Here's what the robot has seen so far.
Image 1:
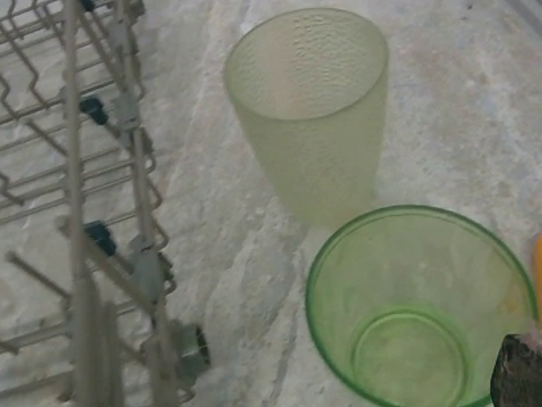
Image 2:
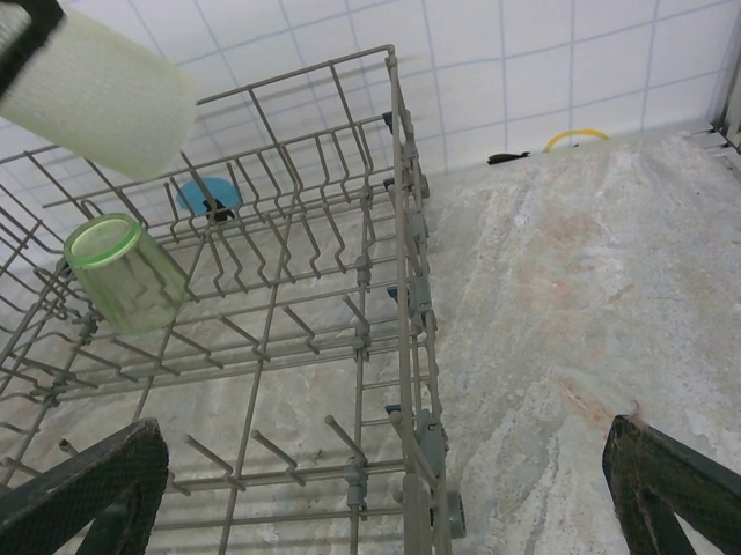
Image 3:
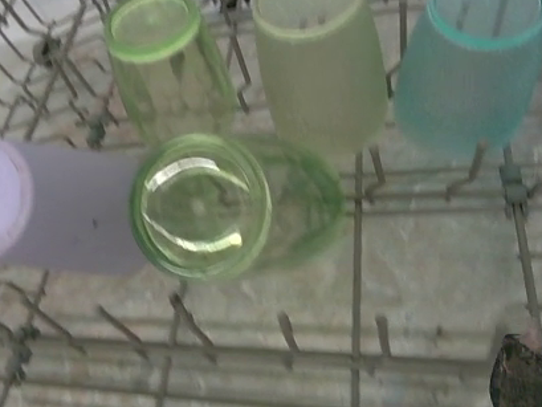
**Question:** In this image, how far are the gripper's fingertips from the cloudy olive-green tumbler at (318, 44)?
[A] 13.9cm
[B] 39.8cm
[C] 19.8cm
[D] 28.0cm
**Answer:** [C]

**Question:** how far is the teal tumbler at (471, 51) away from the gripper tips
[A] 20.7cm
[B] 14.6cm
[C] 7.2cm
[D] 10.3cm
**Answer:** [A]

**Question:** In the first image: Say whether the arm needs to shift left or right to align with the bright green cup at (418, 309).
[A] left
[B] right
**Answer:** [B]

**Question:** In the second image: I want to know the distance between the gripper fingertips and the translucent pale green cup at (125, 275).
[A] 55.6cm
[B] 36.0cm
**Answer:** [B]

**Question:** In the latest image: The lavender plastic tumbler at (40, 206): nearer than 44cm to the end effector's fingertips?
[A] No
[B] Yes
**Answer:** [B]

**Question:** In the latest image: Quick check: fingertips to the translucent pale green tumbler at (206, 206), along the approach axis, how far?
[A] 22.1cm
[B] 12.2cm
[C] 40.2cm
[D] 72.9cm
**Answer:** [B]

